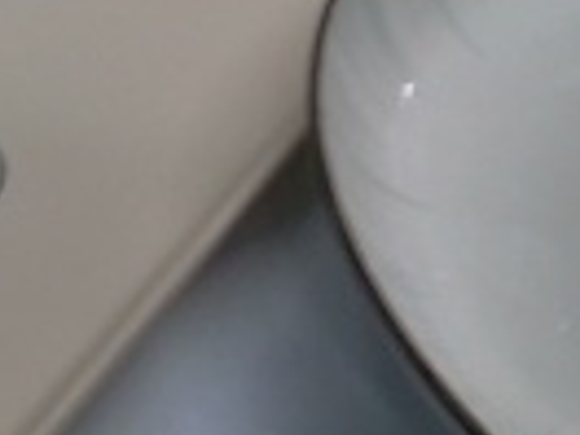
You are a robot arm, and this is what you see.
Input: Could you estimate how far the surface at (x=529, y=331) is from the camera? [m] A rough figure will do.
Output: 0.17m.
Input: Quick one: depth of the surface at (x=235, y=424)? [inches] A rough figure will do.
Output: It's 6in away.
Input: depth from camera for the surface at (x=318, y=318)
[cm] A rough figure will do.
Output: I'd say 17cm.
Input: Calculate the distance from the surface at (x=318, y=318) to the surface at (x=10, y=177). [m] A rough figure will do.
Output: Straight line: 0.06m.
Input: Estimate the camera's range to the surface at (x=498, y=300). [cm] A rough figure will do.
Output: Around 17cm.
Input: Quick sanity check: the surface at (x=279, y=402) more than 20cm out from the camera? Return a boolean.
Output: false
